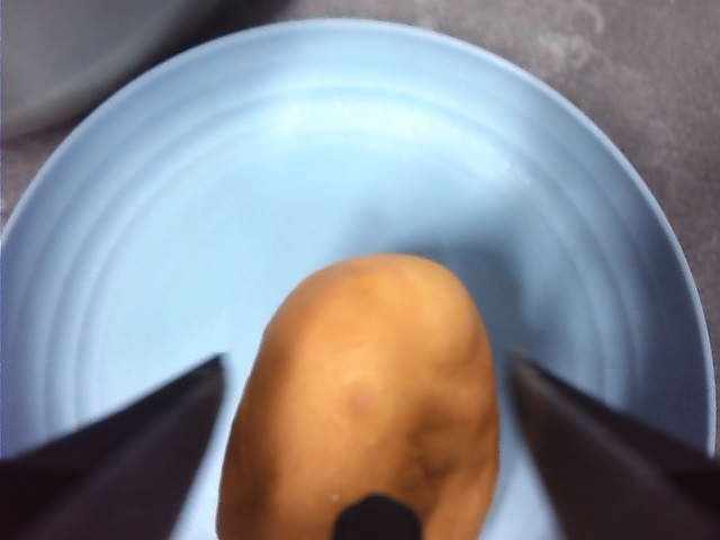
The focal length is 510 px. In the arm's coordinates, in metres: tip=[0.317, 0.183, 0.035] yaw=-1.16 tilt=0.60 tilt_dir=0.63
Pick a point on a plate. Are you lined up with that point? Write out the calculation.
Plate: at (226, 169)
Spot straight below the gripper: (368, 366)
Gap right in the picture ≈ -0.050 m
Gap up in the picture ≈ 0.065 m
Picture right, in the arm's axes = (cos(yaw), sin(yaw)) = (cos(-1.16), sin(-1.16)) = (0.399, -0.917)
Picture up, in the arm's axes = (-sin(yaw), cos(yaw)) = (0.917, 0.399)
Move = gap right · picture right + gap up · picture up = -0.050 · (0.399, -0.917) + 0.065 · (0.917, 0.399) = (0.040, 0.072) m
New position = tip + move = (0.317, 0.183) + (0.040, 0.072) = (0.357, 0.255) m
Distance to move = √(0.040² + 0.072²) = 0.082 m
Lined up (within 0.02 m)? 0.082 ≥ 0.02, so no
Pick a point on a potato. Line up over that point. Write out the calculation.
Potato: at (366, 394)
Spot straight below the gripper: (368, 366)
Gap right in the picture ≈ 0.004 m
Gap up in the picture ≈ -0.005 m
Picture right, in the arm's axes = (cos(yaw), sin(yaw)) = (cos(-1.16), sin(-1.16)) = (0.399, -0.917)
Picture up, in the arm's axes = (-sin(yaw), cos(yaw)) = (0.917, 0.399)
Move = gap right · picture right + gap up · picture up = 0.004 · (0.399, -0.917) + (-0.005) · (0.917, 0.399) = (-0.003, -0.006) m
New position = tip + move = (0.317, 0.183) + (-0.003, -0.006) = (0.314, 0.177) m
Distance to move = √((-0.003)² + (-0.006)²) = 0.007 m
Already lined up (within 0.02 m)? 0.007 < 0.02, so yes
